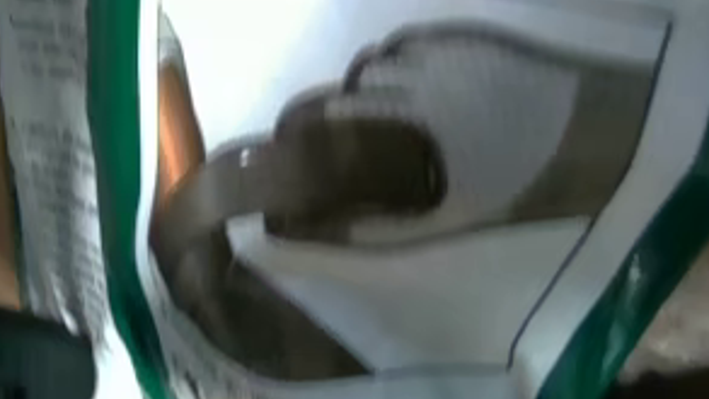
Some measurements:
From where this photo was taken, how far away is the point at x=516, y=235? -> It's roughly 8.8 centimeters from the lens.
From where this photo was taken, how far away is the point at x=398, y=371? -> It's roughly 9.1 centimeters from the lens.
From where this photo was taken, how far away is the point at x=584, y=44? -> It's roughly 8.3 centimeters from the lens.
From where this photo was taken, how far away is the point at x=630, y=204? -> It's roughly 8.5 centimeters from the lens.
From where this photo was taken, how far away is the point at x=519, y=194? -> It's roughly 8.7 centimeters from the lens.
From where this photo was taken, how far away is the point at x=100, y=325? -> It's roughly 14.3 centimeters from the lens.
